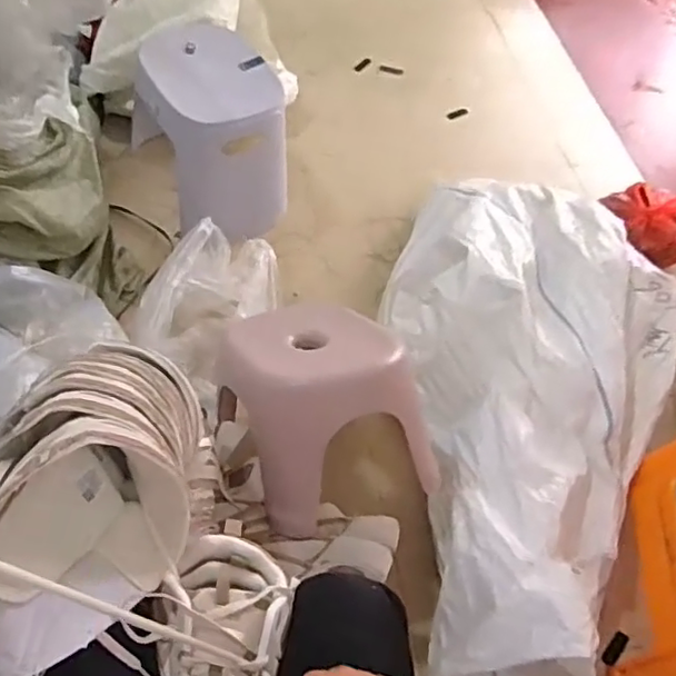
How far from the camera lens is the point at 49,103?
3.523 feet

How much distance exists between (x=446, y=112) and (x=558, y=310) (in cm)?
79.6

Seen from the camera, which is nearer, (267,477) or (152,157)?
(267,477)

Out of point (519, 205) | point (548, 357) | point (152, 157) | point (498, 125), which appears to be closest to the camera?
point (548, 357)

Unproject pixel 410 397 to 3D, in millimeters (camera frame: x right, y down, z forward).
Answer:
(80, 76, 781)

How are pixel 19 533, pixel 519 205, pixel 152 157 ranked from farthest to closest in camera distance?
pixel 152 157, pixel 519 205, pixel 19 533

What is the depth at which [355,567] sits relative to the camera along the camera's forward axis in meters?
0.740

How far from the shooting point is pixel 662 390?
1.068m

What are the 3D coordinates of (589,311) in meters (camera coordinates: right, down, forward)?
(0.363, -0.028, 1.051)

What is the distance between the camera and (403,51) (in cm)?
179.1

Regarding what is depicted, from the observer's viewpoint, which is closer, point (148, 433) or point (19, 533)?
point (19, 533)

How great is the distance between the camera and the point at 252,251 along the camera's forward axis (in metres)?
1.130

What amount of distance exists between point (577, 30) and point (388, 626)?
2.261m

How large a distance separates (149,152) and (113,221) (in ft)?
0.766

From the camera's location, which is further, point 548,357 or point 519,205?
point 519,205

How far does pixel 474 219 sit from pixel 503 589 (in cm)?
62.9

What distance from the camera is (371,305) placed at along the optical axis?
1.218 m

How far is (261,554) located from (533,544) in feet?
1.337

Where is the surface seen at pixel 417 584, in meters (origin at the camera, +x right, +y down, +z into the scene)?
(0.113, 0.365, 0.929)

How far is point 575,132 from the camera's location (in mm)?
1624

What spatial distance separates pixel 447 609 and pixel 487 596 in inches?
3.03

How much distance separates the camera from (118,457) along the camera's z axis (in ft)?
1.831

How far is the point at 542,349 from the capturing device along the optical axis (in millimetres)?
1018
